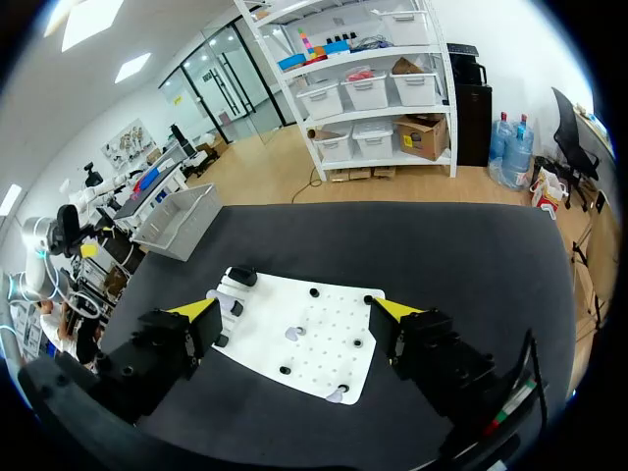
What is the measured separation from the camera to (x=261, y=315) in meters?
0.30

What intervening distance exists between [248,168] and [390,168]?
188.0 centimetres

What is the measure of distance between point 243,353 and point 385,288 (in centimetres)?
22.8

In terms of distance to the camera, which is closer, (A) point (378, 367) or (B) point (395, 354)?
(B) point (395, 354)

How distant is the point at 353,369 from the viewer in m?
0.20

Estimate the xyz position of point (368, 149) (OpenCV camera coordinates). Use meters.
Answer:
(0.504, -0.604, 1.446)

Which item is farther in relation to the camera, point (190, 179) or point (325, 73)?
point (190, 179)

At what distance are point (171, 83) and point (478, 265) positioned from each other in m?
5.03

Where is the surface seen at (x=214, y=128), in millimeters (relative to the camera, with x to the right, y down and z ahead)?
(-1870, -2152, 3772)

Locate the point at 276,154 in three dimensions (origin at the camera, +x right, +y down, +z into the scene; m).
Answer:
(-0.350, -1.002, 2.661)

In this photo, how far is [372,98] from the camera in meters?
1.10

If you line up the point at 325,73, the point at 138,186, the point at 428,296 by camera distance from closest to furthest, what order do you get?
the point at 428,296
the point at 325,73
the point at 138,186

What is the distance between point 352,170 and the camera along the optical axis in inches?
67.24

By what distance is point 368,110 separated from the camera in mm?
1194

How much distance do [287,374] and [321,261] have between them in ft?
0.61

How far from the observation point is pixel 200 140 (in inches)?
138.50

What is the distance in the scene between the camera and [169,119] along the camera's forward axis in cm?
338.6

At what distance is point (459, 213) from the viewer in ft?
0.93

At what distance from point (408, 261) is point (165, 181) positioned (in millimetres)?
1745

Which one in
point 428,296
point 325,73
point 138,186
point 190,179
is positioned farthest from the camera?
point 190,179

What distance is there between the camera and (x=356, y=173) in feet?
5.46

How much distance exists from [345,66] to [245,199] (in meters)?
1.64
